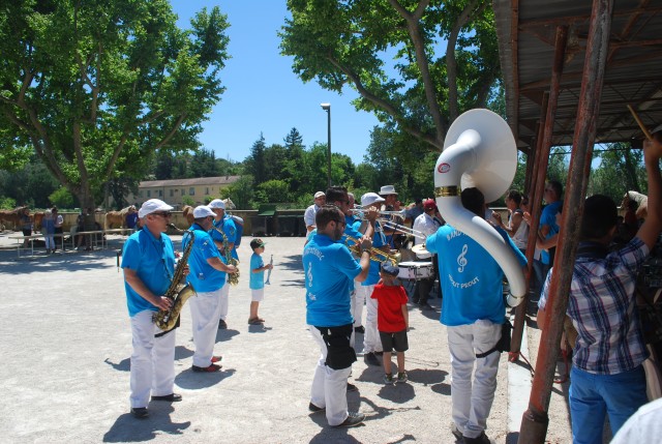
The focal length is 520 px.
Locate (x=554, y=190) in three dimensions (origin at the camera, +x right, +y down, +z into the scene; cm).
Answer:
(278, -38, 640)

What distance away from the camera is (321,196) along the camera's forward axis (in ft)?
27.3

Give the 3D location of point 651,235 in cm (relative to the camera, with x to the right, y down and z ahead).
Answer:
(164, 7, 264)

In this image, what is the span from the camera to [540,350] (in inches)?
97.0

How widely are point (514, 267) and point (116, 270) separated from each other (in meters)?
15.1

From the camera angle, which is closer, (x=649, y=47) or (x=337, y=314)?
(x=337, y=314)

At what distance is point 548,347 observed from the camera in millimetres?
2443

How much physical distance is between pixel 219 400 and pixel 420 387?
2.10m

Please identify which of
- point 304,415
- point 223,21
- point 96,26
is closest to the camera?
point 304,415

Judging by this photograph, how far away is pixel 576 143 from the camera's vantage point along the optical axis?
2422mm

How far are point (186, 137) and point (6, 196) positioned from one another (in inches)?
2592

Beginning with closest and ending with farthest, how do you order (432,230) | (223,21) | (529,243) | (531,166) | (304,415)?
(304,415) < (529,243) < (432,230) < (531,166) < (223,21)

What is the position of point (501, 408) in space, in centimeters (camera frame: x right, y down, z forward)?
(162, 177, 491)

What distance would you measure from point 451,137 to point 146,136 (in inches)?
1007

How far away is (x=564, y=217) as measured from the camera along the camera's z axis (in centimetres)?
242

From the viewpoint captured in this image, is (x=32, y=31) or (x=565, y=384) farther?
(x=32, y=31)

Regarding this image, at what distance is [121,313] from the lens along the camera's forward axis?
375 inches

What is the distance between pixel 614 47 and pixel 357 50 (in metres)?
12.3

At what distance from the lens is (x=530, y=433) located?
249cm

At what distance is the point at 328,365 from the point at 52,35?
815 inches

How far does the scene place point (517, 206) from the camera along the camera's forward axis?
8.71 meters

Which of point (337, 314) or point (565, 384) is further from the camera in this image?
point (565, 384)

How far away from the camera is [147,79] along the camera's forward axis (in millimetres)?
27000
